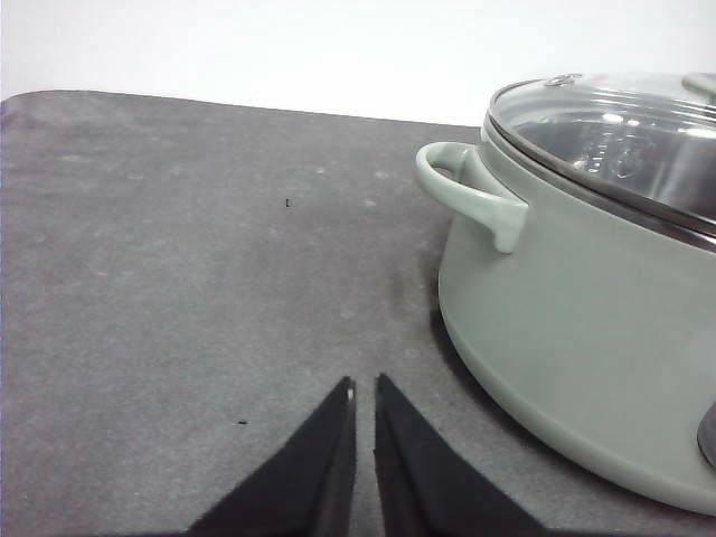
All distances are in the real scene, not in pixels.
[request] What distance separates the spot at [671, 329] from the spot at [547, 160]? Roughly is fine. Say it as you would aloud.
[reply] Three inches
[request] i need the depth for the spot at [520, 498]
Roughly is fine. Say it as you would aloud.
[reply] Nine inches
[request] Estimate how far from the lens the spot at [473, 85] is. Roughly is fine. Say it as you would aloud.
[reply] Twenty-eight inches
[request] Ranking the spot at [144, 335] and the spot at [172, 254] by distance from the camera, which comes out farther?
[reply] The spot at [172, 254]
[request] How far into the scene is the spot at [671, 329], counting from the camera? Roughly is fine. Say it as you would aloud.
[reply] Seven inches
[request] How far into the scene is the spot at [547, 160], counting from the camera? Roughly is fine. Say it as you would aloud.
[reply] Eight inches
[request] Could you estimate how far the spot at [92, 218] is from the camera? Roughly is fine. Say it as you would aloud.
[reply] Sixteen inches
